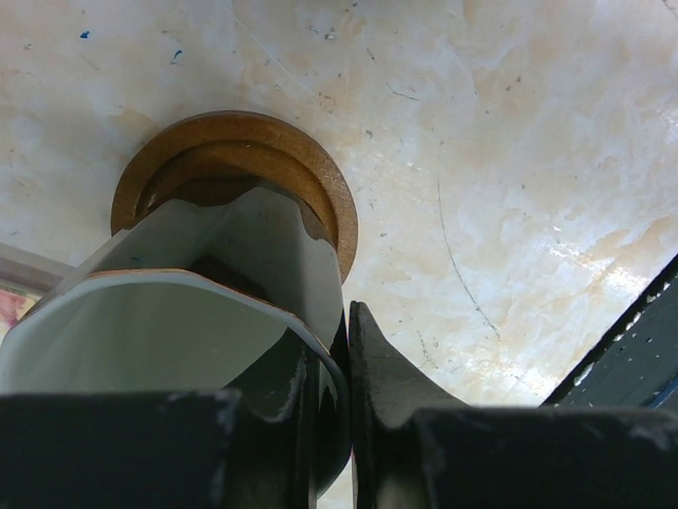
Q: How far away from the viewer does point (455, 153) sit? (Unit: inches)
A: It's about 8.3 in away.
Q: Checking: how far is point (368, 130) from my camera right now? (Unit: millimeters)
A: Around 202 mm.
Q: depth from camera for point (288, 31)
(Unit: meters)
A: About 0.180 m.
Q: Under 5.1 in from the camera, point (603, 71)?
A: no
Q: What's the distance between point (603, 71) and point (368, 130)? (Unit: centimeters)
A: They're about 10.7 cm apart.
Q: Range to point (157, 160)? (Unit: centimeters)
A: It's 18.8 cm away.
